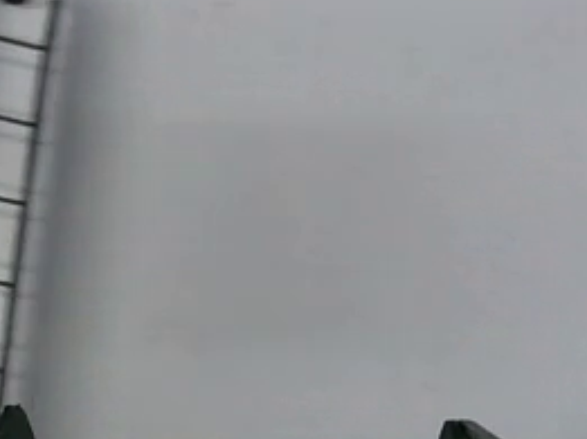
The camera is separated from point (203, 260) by 41.5 cm.
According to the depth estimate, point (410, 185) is 46.0 cm from the camera.
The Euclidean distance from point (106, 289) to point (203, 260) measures 4.8 cm.
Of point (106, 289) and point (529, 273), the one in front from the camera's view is point (106, 289).
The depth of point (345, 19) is 47.1 cm.
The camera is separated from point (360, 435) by 41.9 cm.
